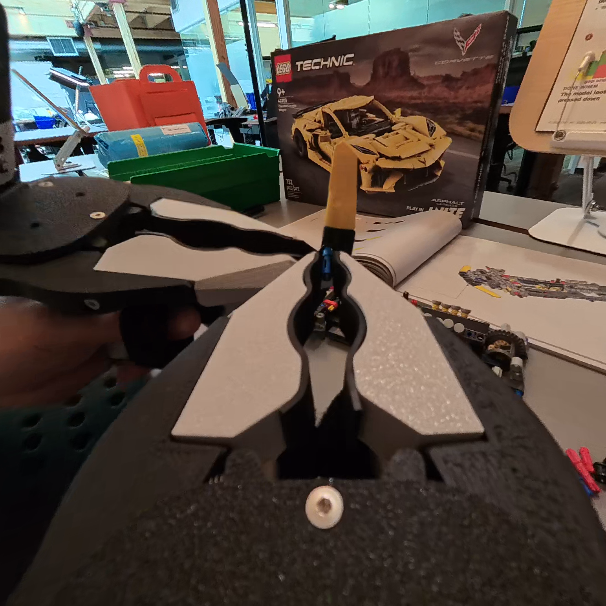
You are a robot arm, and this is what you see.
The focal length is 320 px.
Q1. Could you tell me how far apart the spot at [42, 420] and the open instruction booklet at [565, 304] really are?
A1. That's roughly 446 millimeters.

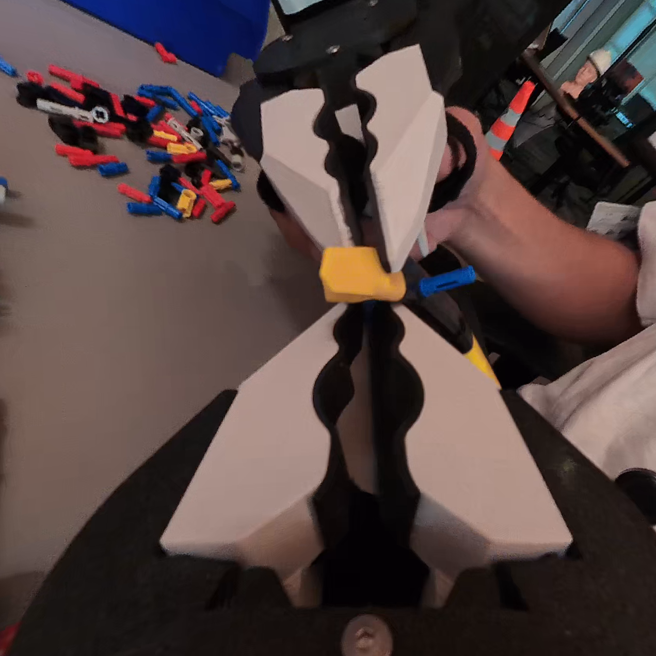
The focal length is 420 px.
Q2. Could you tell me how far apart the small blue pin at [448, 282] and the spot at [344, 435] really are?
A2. That's roughly 109 millimeters.

